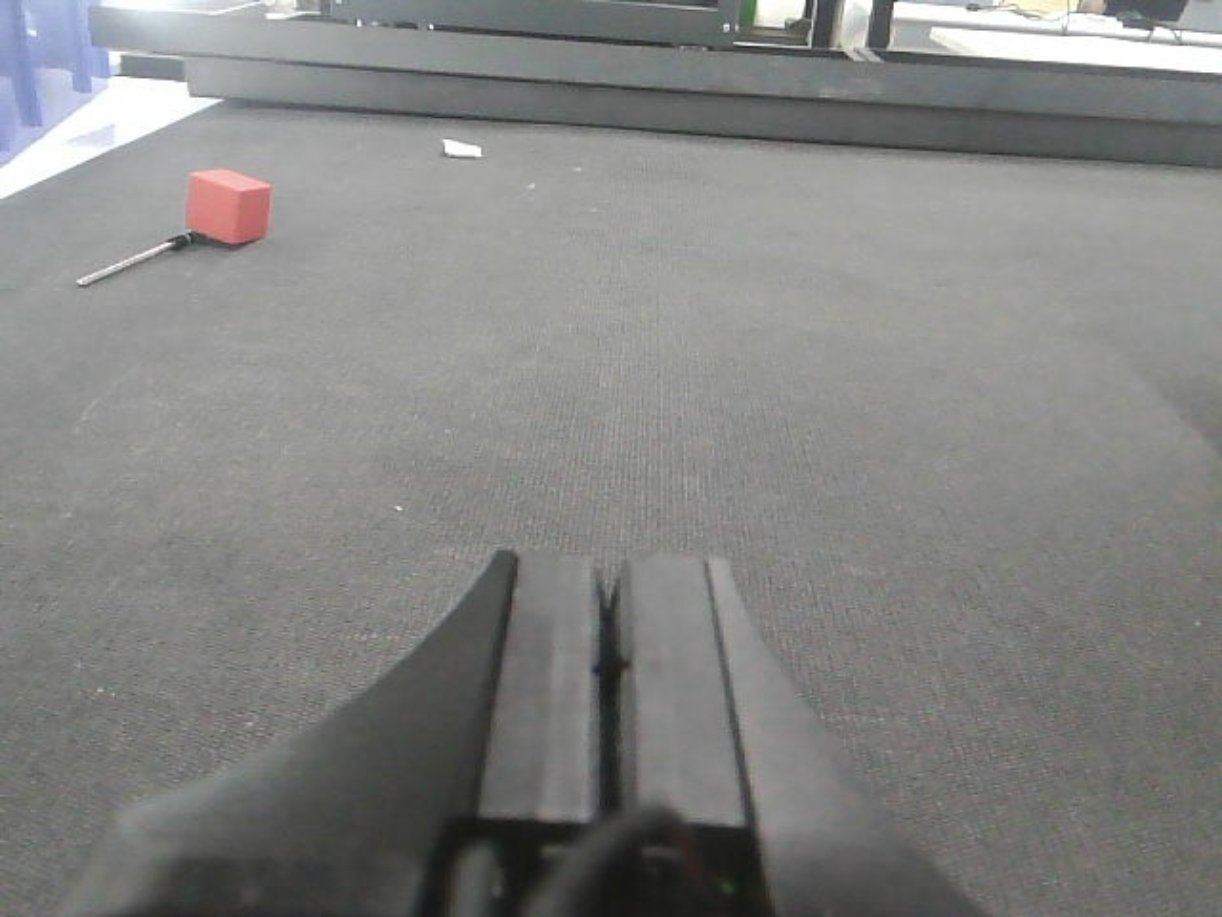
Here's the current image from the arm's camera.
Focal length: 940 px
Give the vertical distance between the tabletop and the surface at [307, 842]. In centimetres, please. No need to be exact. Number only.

14

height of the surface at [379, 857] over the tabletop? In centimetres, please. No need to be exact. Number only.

14

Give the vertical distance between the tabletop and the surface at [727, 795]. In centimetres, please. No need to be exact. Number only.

14

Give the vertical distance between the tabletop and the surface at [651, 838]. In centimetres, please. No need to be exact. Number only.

14

